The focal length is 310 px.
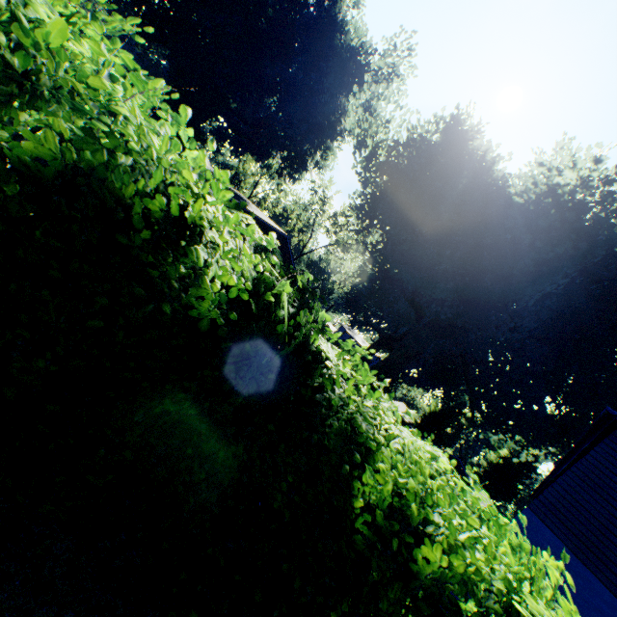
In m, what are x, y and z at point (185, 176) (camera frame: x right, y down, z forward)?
(-0.52, -0.56, 1.32)

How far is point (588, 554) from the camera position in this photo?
732 cm

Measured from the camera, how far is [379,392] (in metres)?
2.21

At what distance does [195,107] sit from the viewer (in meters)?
31.1

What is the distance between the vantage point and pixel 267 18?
2794 cm

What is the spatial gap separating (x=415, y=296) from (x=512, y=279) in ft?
25.4

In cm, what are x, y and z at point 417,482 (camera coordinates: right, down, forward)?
(60, 96, 170)

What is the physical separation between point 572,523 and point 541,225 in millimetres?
13718

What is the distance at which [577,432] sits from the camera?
21.3 metres

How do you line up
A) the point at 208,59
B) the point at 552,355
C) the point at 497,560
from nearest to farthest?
1. the point at 497,560
2. the point at 552,355
3. the point at 208,59

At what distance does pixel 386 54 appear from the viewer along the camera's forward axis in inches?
1075

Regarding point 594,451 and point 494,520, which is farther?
point 594,451

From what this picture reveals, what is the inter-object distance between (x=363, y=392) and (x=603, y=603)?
31.8ft

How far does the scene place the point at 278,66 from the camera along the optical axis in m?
26.6

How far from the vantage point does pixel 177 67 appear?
93.3 feet

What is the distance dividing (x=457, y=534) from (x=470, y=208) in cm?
1770

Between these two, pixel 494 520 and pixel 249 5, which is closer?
pixel 494 520

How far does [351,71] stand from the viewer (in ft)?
83.0

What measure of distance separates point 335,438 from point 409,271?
17338 mm

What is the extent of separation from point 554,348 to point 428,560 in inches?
772

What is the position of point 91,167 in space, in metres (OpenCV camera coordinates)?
(-0.81, -0.53, 1.15)

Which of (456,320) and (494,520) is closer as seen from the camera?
(494,520)

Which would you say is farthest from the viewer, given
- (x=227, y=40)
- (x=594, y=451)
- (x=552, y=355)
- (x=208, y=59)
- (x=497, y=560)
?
(x=208, y=59)
